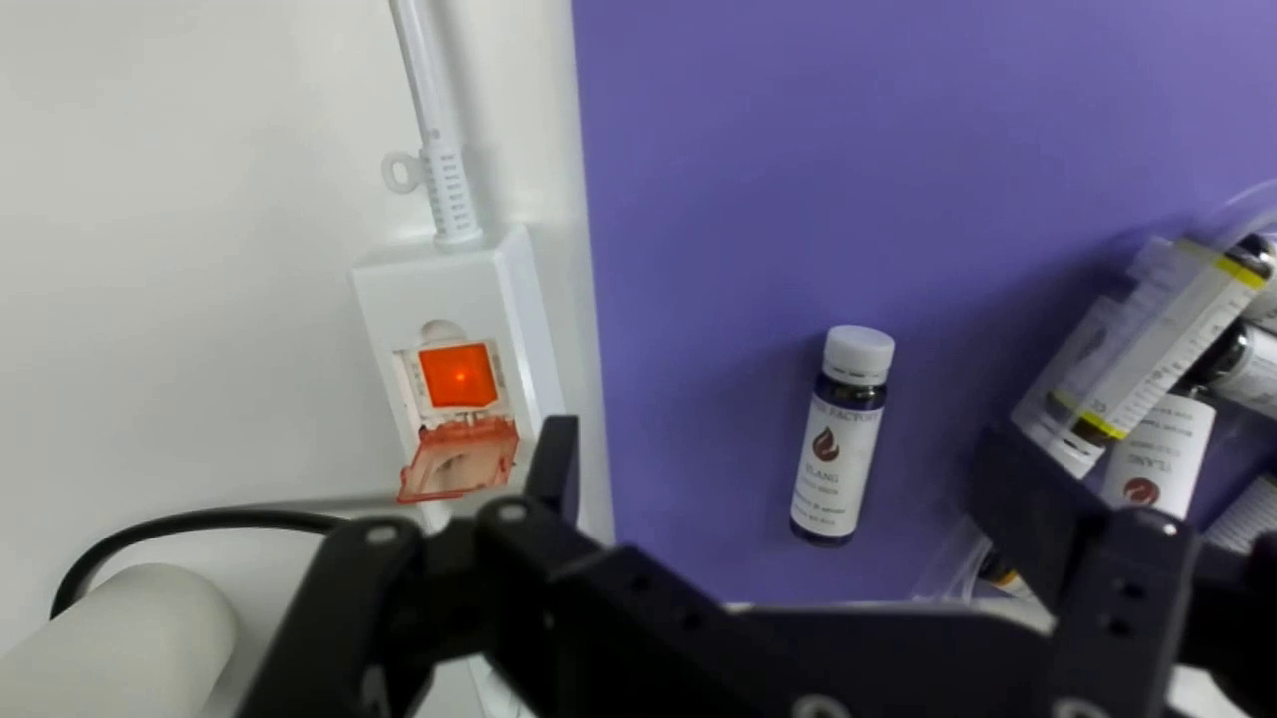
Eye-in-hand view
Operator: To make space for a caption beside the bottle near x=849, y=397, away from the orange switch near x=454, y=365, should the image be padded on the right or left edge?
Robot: right
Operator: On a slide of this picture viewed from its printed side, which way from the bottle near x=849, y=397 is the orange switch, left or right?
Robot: left
